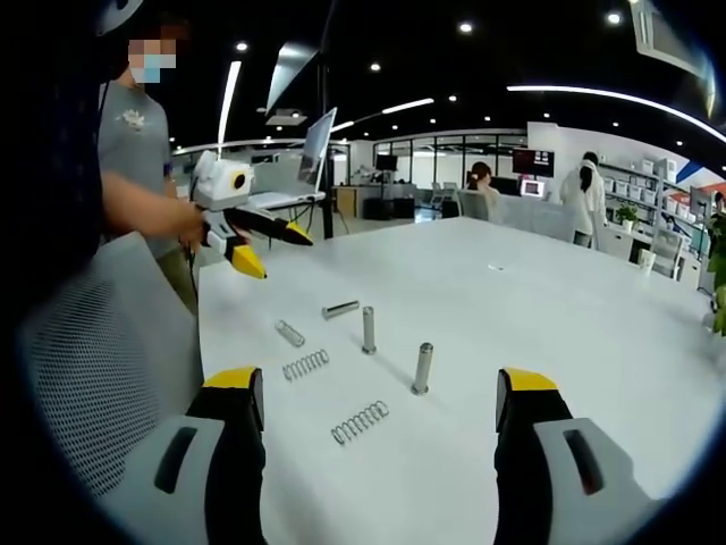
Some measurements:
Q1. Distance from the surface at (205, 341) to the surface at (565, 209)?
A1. Best guess: 140.4 centimeters.

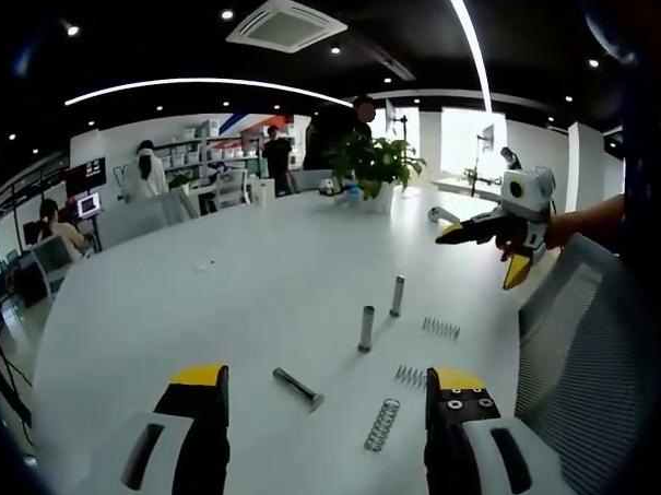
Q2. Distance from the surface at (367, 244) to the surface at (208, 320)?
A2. Best guess: 40.6 centimeters.

